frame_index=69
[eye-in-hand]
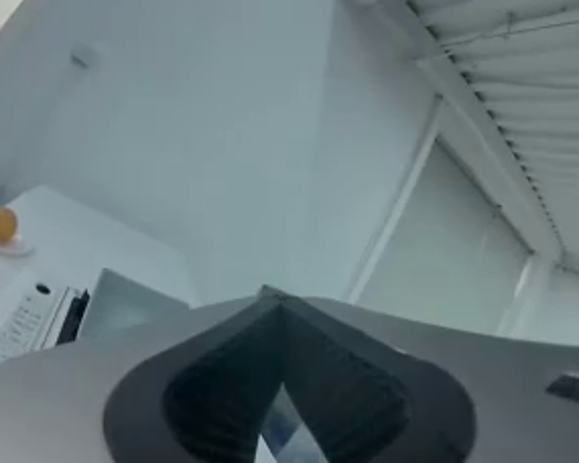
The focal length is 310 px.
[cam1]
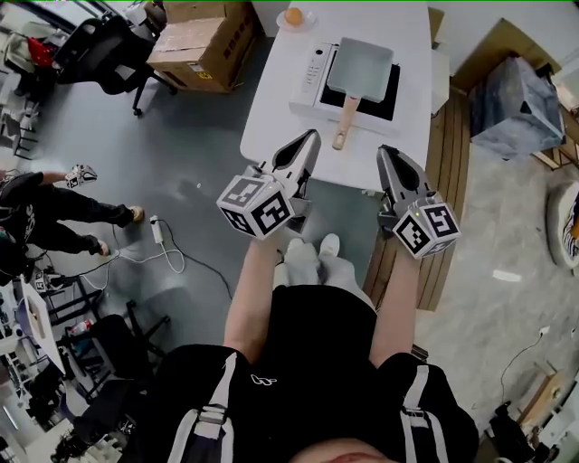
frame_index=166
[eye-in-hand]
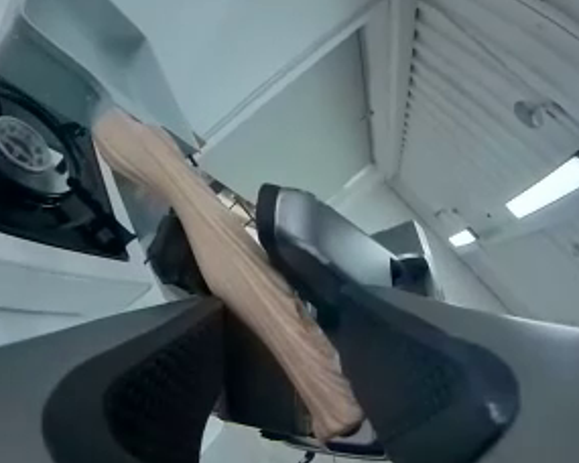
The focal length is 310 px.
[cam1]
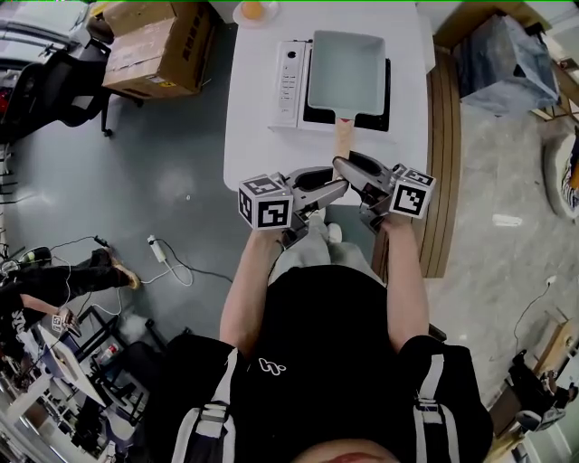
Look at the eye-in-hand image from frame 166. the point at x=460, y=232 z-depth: 4.0m.
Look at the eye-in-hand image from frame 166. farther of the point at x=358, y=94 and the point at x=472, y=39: The point at x=358, y=94.
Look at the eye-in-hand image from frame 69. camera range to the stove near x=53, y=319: 0.4m.
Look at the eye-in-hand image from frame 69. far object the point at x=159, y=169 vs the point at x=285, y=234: The point at x=285, y=234.
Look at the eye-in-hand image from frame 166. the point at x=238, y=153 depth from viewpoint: 2.6m.
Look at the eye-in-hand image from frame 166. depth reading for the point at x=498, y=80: 1.8m.
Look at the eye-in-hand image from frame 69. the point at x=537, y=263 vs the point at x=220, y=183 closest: The point at x=220, y=183.
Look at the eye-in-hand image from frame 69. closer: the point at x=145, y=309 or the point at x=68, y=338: The point at x=68, y=338.
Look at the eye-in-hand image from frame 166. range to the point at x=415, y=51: 2.4m.
